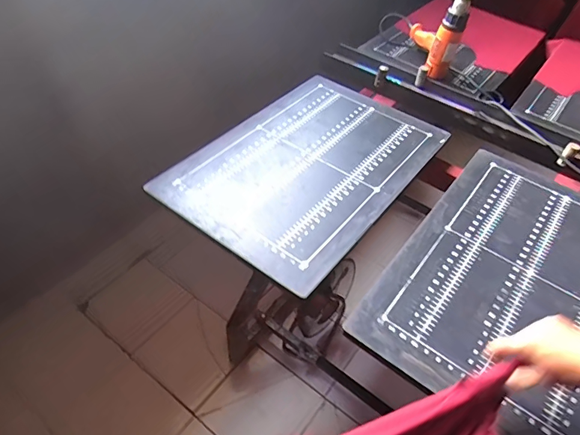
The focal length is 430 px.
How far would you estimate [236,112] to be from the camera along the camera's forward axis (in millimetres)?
1970

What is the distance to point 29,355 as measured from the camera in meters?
1.547

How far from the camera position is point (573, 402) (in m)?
0.622

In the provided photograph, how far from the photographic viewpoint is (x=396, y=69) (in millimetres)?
1224

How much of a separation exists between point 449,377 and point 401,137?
0.604 metres

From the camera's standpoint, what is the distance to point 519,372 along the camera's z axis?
56.4 cm

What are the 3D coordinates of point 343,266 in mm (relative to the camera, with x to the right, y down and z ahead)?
(194, 177, 1566)

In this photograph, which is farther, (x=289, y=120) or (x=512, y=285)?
(x=289, y=120)

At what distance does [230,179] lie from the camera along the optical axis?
0.913m

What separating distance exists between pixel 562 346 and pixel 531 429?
0.452 feet

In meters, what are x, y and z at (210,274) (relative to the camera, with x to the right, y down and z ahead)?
(-0.337, 0.242, 1.824)

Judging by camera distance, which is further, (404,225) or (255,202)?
(404,225)

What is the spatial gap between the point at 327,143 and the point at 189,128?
1075mm

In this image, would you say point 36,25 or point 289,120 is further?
point 36,25

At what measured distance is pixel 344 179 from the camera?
3.059ft

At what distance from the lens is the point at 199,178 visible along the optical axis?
90.4 cm

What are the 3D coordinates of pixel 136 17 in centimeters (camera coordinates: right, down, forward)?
(-62.6, -81.2, 175.9)

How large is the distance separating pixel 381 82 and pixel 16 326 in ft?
4.869

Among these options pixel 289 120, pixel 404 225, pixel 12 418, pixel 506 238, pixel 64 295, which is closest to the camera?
pixel 506 238

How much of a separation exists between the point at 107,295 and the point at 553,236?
5.031 ft

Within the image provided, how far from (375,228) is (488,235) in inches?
44.14

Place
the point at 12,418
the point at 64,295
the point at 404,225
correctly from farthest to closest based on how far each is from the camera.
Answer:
1. the point at 404,225
2. the point at 64,295
3. the point at 12,418

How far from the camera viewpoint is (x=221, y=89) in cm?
198.3
